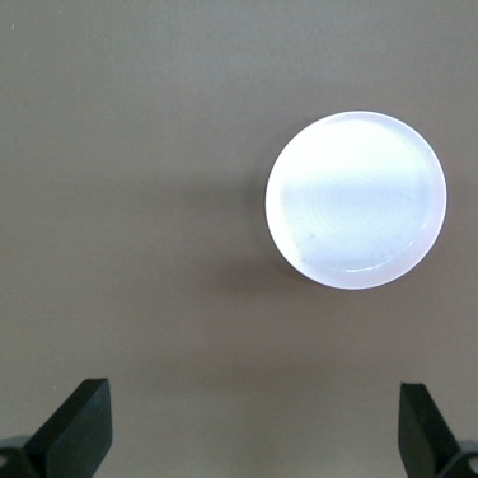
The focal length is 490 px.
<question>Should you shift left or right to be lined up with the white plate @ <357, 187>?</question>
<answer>Easy: right.</answer>
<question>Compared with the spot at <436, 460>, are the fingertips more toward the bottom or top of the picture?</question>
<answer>The fingertips are nearer the top of the picture than the spot at <436, 460>.</answer>
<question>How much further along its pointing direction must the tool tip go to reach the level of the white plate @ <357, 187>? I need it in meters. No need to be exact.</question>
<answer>The white plate @ <357, 187>: 0.36 meters.</answer>
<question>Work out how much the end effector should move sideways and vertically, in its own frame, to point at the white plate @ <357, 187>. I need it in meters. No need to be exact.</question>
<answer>It's 0.08 meters right and 0.05 meters up in the gripper's frame.</answer>
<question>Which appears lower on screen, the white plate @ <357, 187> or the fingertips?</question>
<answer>The fingertips are lower in the picture.</answer>
